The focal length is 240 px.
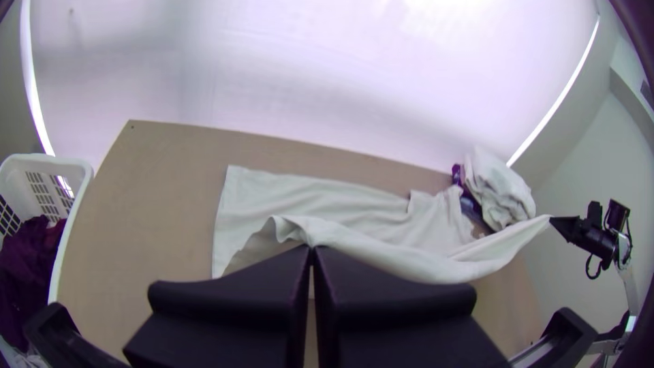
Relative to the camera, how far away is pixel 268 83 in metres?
0.467

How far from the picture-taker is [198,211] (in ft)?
1.099

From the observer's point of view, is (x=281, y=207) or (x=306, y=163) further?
(x=306, y=163)

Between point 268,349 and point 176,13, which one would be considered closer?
point 268,349

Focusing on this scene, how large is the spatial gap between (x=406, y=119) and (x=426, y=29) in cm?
26.7

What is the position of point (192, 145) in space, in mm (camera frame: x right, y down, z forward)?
(-232, -85, 415)

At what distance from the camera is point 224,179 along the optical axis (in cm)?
39.2

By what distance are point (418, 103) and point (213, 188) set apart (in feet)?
1.792

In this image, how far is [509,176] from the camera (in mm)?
539

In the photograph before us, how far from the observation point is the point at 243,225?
0.349 metres

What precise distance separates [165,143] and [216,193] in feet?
0.542

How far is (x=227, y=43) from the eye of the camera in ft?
1.234

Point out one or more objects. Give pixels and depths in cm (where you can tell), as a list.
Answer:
- white basket (72,181)
- shirt (328,197): 44.7 cm

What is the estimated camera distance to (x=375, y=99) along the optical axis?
54.0 cm

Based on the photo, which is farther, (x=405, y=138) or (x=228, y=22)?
(x=405, y=138)

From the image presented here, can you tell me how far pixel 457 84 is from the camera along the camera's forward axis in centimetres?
52.2

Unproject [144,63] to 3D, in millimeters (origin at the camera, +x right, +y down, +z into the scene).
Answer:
(-349, -263, 350)

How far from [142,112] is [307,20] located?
426 mm
